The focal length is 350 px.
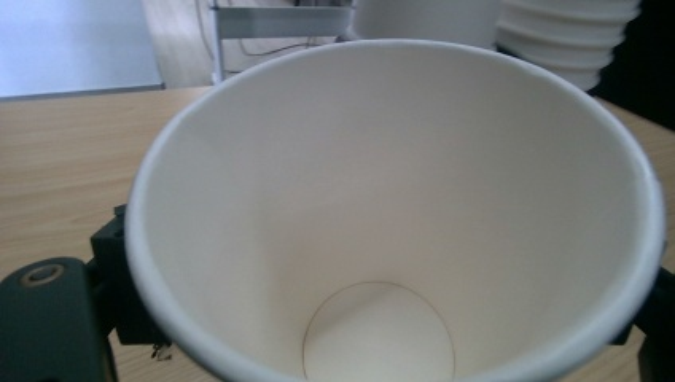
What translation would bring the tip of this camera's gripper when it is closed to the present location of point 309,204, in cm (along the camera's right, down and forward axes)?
(-1.4, 0.9, 0.7)

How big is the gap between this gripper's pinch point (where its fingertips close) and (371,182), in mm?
11

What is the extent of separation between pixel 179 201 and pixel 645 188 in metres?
0.09

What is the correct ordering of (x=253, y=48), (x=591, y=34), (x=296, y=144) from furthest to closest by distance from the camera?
(x=253, y=48), (x=591, y=34), (x=296, y=144)

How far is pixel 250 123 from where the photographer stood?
0.09m

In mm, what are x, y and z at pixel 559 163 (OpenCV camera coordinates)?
(53, -7, 82)

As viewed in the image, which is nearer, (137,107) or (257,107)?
(257,107)

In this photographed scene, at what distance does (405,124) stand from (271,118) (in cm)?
4.0

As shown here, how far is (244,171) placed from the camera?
0.10m

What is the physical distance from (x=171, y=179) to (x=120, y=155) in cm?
27.2

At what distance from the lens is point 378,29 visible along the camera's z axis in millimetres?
180

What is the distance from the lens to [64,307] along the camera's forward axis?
0.06m

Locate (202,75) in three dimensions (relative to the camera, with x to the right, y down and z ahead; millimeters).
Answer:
(-723, -622, 1852)

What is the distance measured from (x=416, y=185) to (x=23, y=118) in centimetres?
39.0

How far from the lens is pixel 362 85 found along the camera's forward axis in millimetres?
101

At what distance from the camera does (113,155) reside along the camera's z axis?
0.30 meters

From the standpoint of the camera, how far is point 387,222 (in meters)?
0.12

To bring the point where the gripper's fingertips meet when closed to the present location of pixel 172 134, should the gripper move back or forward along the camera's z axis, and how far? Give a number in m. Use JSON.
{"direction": "back", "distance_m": 0.030}

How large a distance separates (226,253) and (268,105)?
4.2 centimetres

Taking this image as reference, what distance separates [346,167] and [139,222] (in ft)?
0.21

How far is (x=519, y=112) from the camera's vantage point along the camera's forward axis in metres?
0.09

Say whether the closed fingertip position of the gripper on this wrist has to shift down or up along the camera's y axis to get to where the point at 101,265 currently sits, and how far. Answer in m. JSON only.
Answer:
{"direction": "down", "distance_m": 0.019}

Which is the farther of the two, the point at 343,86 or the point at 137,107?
the point at 137,107

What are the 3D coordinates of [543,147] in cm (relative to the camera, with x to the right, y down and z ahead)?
(5.1, -1.1, 8.5)

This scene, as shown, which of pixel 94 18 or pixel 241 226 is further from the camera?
pixel 94 18

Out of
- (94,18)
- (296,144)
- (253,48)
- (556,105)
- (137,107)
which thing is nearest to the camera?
(556,105)

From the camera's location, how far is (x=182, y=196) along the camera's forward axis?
0.256 feet
